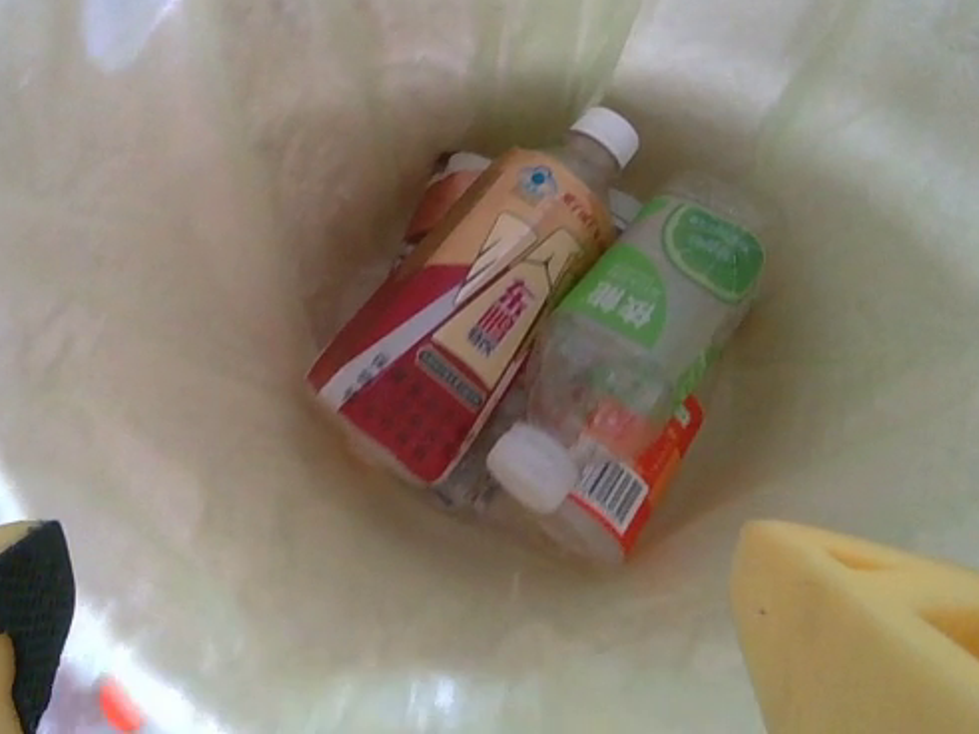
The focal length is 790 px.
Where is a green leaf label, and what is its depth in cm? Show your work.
Location: (710, 250)
Edge pixels: (664, 229), (758, 278)
Apparent span = √((758 - 664)² + (278 - 229)²) = 106 px
Real span ≈ 4.2 cm
Distance = focal length · real span / apparent span = 790 · 4.2 / 106 = 31.3 cm
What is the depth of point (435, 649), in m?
0.210
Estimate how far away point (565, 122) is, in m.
0.363
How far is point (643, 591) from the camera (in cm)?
27.8
